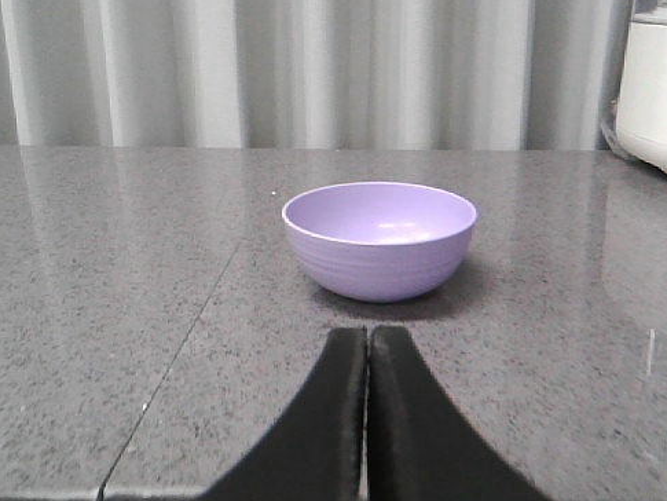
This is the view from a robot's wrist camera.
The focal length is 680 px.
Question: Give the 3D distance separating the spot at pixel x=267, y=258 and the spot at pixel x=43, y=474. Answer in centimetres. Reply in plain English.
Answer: Measured in 3D, the distance from the spot at pixel x=267, y=258 to the spot at pixel x=43, y=474 is 25.1cm.

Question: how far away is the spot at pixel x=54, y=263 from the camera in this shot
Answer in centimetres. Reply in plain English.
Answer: The depth of the spot at pixel x=54, y=263 is 53.6cm.

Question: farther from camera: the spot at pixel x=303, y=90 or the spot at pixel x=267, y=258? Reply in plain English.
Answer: Of the spot at pixel x=303, y=90 and the spot at pixel x=267, y=258, the more remote from the camera is the spot at pixel x=303, y=90.

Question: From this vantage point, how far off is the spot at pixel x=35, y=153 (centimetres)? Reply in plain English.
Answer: The spot at pixel x=35, y=153 is at a depth of 87.2cm.

